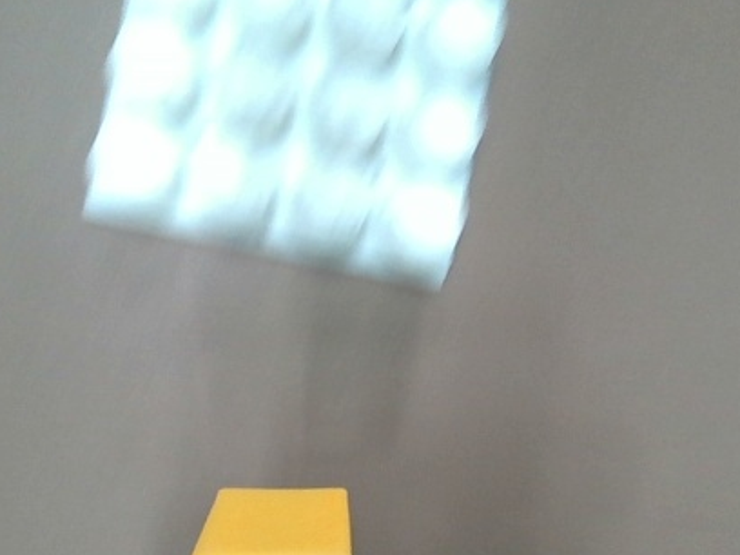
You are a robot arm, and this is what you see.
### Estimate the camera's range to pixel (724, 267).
It's roughly 278 millimeters from the lens.

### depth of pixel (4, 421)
236 millimeters.

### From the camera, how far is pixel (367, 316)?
Depth: 257 millimeters.

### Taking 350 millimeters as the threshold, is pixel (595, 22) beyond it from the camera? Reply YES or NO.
NO

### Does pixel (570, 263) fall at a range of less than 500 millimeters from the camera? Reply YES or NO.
YES

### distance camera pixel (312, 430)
About 252 millimeters from the camera.

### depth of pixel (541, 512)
That's 264 millimeters.

